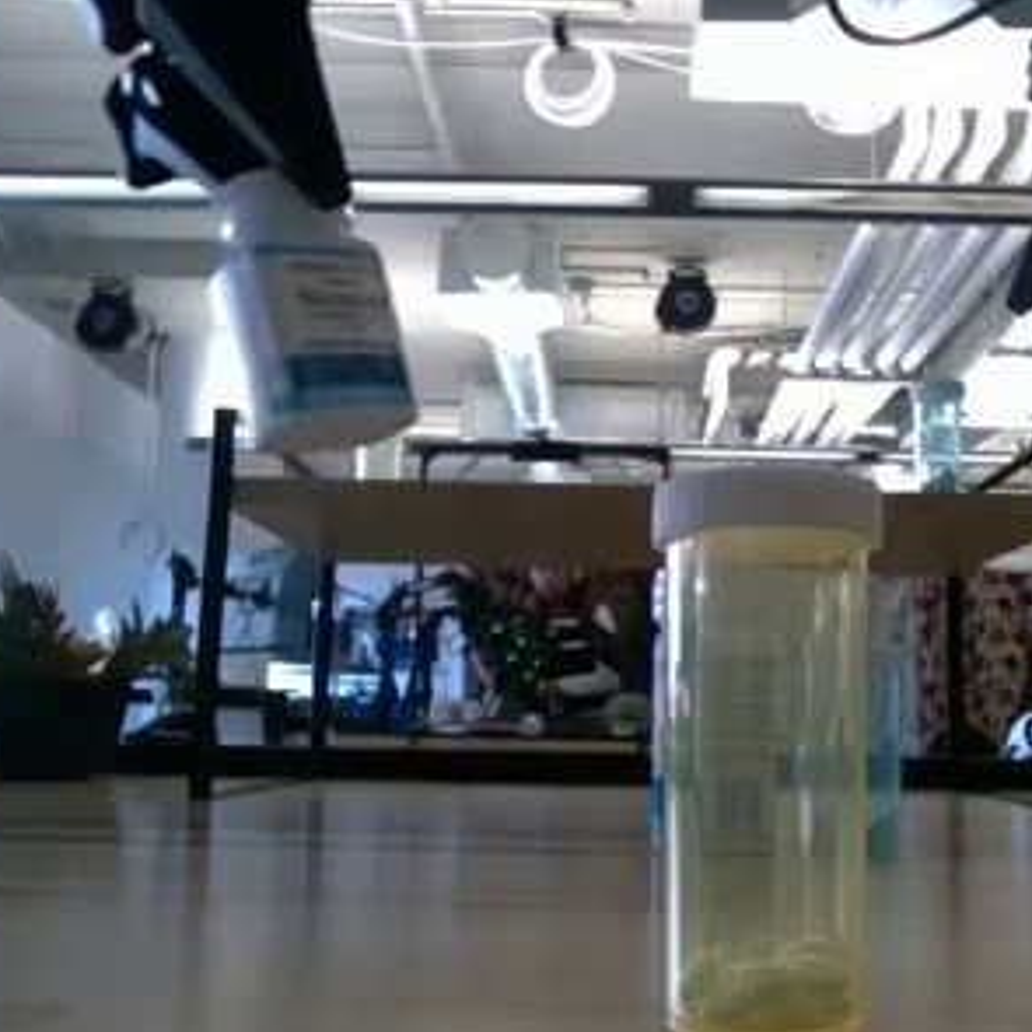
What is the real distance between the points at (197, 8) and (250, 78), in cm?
2.2
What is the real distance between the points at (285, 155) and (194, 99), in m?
0.069
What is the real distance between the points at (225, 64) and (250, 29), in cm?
1.8
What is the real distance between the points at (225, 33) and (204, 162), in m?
0.056
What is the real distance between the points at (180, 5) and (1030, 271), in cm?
38.5
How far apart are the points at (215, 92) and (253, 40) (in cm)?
2.0
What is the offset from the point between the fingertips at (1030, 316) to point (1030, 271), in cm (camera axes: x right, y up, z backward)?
-0.8, 1.6, 2.3
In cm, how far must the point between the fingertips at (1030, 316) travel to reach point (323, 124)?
36.2
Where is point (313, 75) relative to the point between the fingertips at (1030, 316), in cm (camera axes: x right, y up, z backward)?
-29.6, 1.6, 21.5
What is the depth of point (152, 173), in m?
0.440
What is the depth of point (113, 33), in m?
0.377
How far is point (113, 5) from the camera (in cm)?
36.4
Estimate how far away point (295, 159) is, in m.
0.348
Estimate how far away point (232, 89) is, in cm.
33.6
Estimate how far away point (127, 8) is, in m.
0.369
